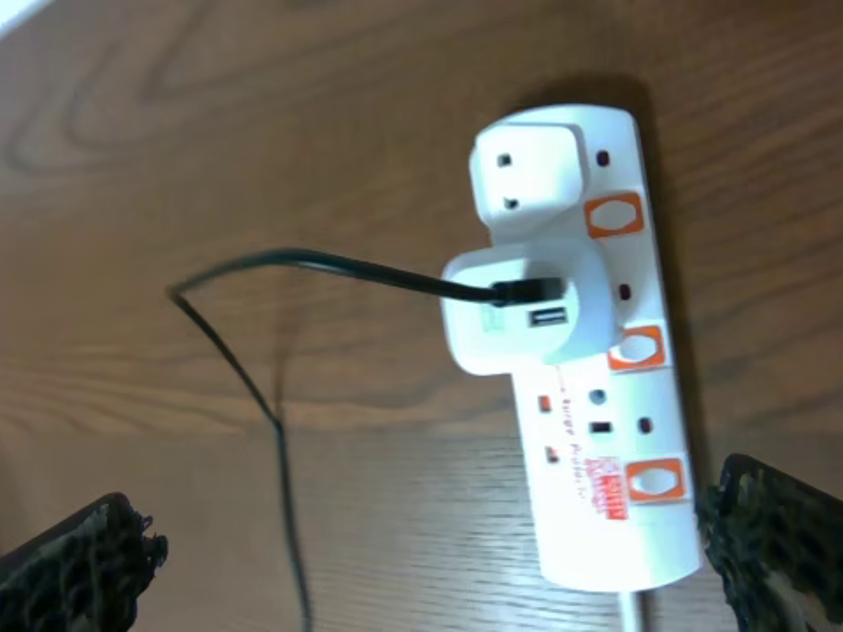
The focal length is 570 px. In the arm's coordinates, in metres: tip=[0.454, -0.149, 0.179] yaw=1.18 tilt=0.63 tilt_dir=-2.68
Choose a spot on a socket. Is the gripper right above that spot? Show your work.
Socket: pixel (601, 415)
Where the gripper would land: (595, 389)
Error right in the image ~ 0.002 m
Error up in the image ~ -0.011 m
Image right, in the arm's axes = (cos(yaw), sin(yaw)) = (cos(1.18), sin(1.18)) = (0.381, 0.925)
Image up, in the arm's axes = (-sin(yaw), cos(yaw)) = (-0.925, 0.381)
Move = error right * image right + error up * image up = 0.002 * (0.381, 0.925) + (-0.011) * (-0.925, 0.381) = (0.011, -0.002) m
New position = tip + move = (0.454, -0.149) + (0.011, -0.002) = (0.465, -0.151) m
Distance to move = sqrt(0.011**2 + (-0.002)**2) = 0.011 m
Lined up (within 0.02 m)? 0.011 < 0.02, so yes
